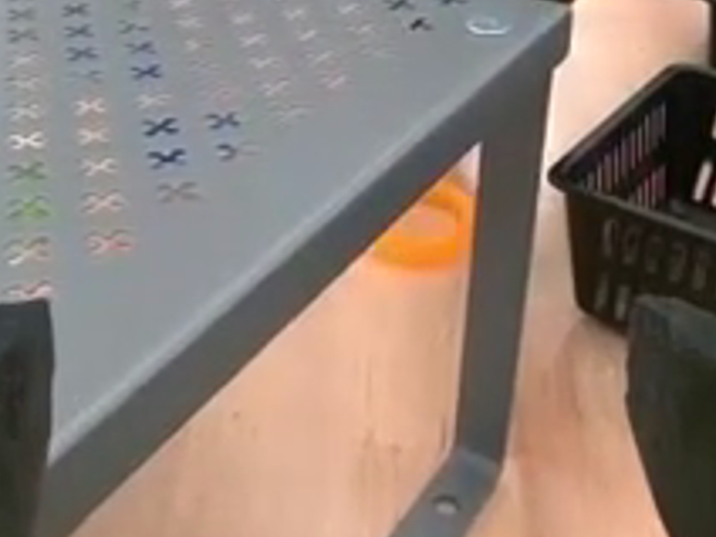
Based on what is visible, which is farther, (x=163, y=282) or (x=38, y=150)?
(x=38, y=150)

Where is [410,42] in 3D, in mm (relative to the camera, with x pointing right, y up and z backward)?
(10, 45, -217)

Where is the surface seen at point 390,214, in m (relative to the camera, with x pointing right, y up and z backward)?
(0.005, 0.009, -0.181)

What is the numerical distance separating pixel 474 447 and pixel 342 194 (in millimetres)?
161

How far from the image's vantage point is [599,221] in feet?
1.118

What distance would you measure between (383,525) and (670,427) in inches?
7.99

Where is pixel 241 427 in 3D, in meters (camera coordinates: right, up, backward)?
(-0.035, -0.046, -0.322)

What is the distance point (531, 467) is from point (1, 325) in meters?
0.239

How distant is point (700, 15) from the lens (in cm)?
59.2

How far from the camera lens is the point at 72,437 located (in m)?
0.122

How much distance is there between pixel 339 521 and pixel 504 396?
2.16 inches

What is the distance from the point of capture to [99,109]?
0.616ft

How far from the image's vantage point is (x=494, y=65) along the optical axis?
0.210 meters

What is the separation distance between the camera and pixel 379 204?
177 millimetres

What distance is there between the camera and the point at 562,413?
1.098 feet

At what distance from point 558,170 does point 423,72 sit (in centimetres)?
15.0

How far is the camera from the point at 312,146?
179 millimetres

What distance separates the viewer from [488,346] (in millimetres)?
290
